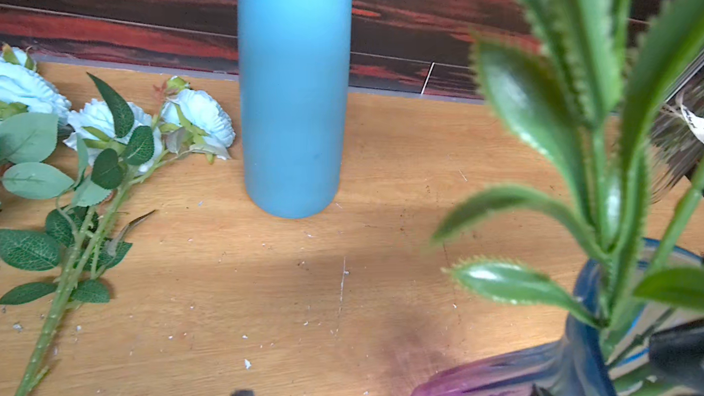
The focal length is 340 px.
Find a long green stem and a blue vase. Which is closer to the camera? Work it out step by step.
Long green stem: pixel (80, 253), depth ≈ 27.3 cm
Blue vase: pixel (293, 5), depth ≈ 20.9 cm
Compare the depths: 20.9 < 27.3
Closer: blue vase
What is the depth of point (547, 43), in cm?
7.7
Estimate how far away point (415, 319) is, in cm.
32.3
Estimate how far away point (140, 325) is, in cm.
26.3
